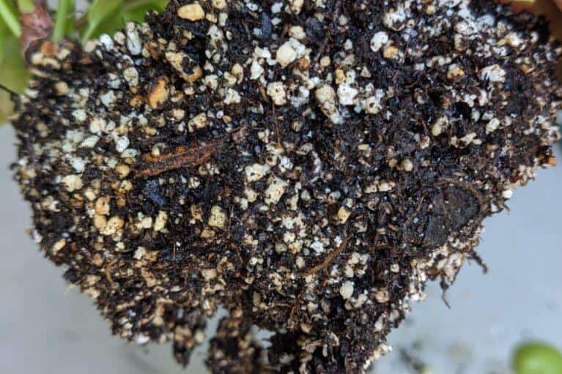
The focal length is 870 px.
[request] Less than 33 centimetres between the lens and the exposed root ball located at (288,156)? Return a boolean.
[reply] true
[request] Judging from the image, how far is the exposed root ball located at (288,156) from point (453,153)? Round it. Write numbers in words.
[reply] four centimetres
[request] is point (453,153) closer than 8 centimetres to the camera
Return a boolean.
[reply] false
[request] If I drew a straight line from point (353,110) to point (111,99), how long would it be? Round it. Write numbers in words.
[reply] five centimetres
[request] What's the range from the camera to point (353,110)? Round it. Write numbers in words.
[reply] eighteen centimetres
